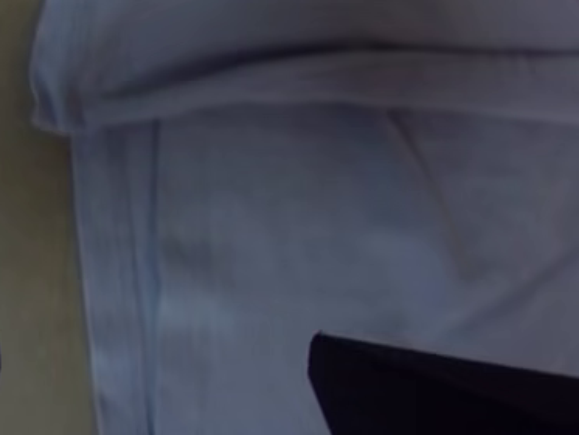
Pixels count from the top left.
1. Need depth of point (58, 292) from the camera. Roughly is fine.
Around 17 centimeters
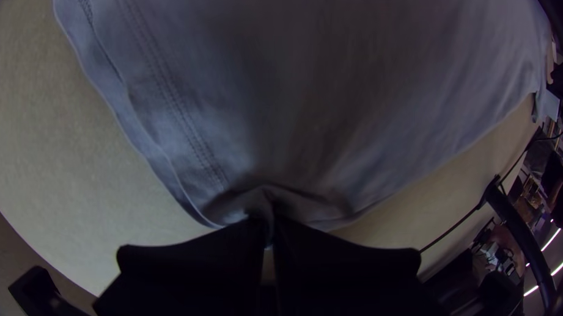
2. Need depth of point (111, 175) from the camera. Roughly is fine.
Around 8 centimeters
